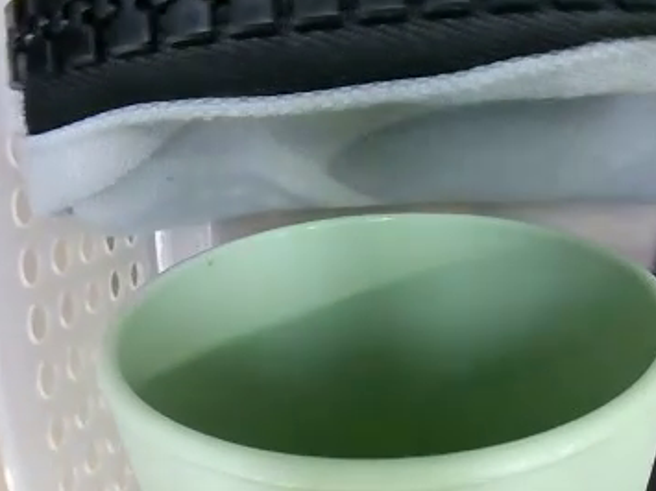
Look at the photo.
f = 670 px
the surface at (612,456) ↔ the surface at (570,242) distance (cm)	5
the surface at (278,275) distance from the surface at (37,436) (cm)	6
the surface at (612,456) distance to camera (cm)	7
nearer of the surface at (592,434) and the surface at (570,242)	surface at (592,434)
